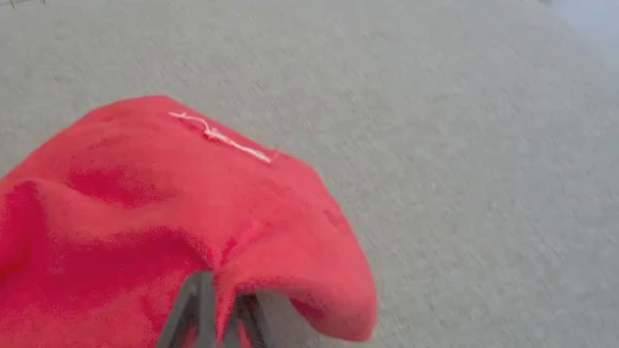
### Depth of the surface at [382, 143] from the viewer?
27.6 centimeters

### Report the depth value at the garment @ [5, 283].
13.1 centimeters

### What's the camera's distance to the surface at [86, 256]?
12.9 centimeters

### How far from the camera would you say the surface at [65, 111] is?
25.7 centimeters

### Q: distance between the surface at [15, 243] and the garment @ [5, 283]?
1.2 centimeters

### Could you check which is nearer to the camera, the surface at [188, 54] or the surface at [56, 283]?
The surface at [56, 283]

### Which of these is closer to the viewer: the surface at [169, 34] or the surface at [15, 243]?
The surface at [15, 243]

